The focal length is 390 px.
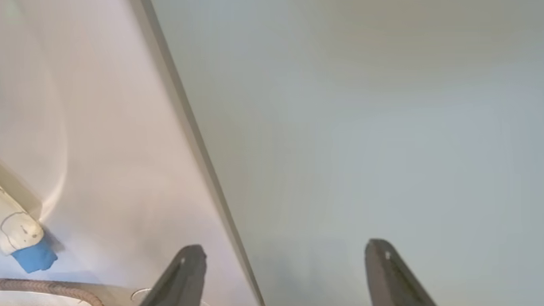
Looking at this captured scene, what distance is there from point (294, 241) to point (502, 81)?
0.200 metres

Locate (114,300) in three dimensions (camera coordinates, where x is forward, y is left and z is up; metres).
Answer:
(0.467, 0.197, -0.184)

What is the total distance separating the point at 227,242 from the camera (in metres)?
0.354

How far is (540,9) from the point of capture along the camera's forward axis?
18.7cm

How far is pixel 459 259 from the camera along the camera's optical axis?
0.318 m

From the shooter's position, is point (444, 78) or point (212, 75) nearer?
point (444, 78)

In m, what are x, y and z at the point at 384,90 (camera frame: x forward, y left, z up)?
(0.227, -0.065, 0.035)

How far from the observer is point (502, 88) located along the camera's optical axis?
0.706 ft

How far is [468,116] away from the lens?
0.229 meters

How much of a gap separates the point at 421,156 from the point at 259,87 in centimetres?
11.5

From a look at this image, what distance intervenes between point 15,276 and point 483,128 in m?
0.537

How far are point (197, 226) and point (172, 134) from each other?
10.1 centimetres

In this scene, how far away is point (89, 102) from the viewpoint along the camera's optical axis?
0.268 meters

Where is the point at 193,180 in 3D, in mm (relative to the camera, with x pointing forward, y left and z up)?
(304, 61, -23)

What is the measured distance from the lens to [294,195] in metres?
0.296

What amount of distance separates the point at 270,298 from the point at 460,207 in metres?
0.223

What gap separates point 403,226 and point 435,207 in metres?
0.032

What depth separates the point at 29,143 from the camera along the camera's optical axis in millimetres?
331

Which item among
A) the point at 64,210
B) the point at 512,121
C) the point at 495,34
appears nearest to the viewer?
the point at 495,34

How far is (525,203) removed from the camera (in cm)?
26.7

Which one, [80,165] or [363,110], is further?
[80,165]

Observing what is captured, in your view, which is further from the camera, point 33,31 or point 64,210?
point 64,210

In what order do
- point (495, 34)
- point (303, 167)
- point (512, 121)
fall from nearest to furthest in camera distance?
point (495, 34)
point (512, 121)
point (303, 167)
